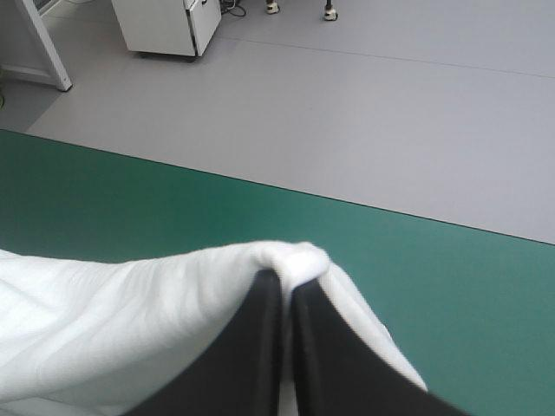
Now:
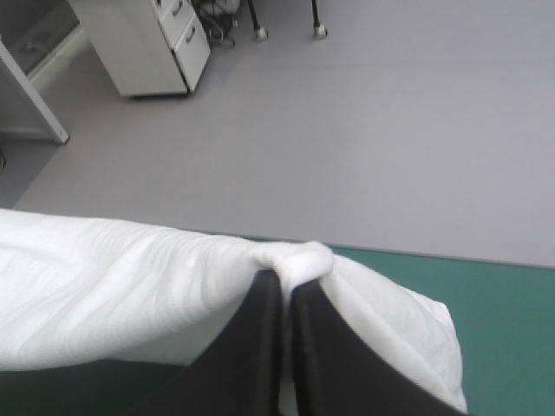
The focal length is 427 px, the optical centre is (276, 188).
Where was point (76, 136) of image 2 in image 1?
[80, 85]
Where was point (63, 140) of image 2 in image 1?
[66, 87]
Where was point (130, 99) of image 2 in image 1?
[138, 55]
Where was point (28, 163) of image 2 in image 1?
[30, 104]
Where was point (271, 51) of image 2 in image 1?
[281, 26]
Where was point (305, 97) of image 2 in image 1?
[311, 76]
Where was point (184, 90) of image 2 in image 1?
[192, 54]
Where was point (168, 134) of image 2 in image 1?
[174, 94]
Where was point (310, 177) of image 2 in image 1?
[310, 152]
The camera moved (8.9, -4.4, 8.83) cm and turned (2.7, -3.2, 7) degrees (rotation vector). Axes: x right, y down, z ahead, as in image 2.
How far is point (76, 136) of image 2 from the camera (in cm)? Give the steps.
Match in image 1: (80, 85)
Lens distortion: small
Corrected for the turn = (80, 85) rotated by (-2.7, 3.2, -7) degrees = (100, 131)
Shift in x = 100 - 76 = 24 px
Pixels from centre = 100 - 276 = -176 px
Depth = (focal length * move right - pixels from centre * move ahead) / shift = (427 * 8.9 - (-176) * 8.83) / 24 = (3800.3 - (-1554.08)) / 24 = 5354.38 / 24 = 223.1 cm
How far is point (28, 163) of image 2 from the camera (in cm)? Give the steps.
Match in image 1: (30, 104)
Lens distortion: small
Corrected for the turn = (30, 104) rotated by (-2.7, 3.2, -7) degrees = (55, 155)
Shift in x = 55 - 28 = 27 px
Pixels from centre = 55 - 276 = -221 px
Depth = (focal length * move right - pixels from centre * move ahead) / shift = (427 * 8.9 - (-221) * 8.83) / 27 = (3800.3 - (-1951.43)) / 27 = 5751.73 / 27 = 213.0 cm
